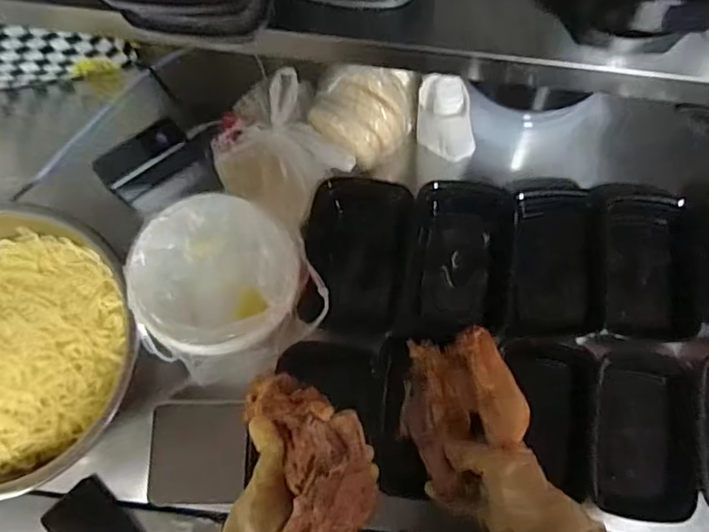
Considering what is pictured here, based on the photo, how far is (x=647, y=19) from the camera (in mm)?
534

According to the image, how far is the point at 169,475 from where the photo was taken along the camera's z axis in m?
0.750

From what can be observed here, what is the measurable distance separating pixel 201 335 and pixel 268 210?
0.212 m

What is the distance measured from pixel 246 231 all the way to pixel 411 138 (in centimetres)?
35.3

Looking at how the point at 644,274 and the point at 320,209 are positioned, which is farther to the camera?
the point at 320,209

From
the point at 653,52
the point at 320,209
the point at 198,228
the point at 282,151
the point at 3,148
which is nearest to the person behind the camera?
the point at 653,52

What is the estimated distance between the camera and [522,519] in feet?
1.748

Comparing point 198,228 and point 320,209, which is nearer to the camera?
point 198,228

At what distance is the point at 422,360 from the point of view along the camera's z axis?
0.675m

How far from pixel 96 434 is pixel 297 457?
1.046 feet

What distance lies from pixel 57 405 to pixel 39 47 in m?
0.495

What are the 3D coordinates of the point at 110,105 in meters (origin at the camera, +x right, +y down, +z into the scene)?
(-0.385, -0.255, 0.965)

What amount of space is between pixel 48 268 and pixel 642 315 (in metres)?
0.814

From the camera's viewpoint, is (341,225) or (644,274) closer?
(644,274)

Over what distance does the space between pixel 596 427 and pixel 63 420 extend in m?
0.698

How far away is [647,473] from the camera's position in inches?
27.62

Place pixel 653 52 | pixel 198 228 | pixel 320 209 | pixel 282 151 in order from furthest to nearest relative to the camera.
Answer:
pixel 320 209 > pixel 282 151 > pixel 198 228 > pixel 653 52

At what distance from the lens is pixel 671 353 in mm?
745

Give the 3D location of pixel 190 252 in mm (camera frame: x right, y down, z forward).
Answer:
(-198, -16, 718)

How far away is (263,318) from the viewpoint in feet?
2.188

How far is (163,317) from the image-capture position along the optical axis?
703 mm

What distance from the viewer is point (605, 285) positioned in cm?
75.0

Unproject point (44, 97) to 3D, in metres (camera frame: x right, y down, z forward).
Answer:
(-0.492, -0.268, 0.979)
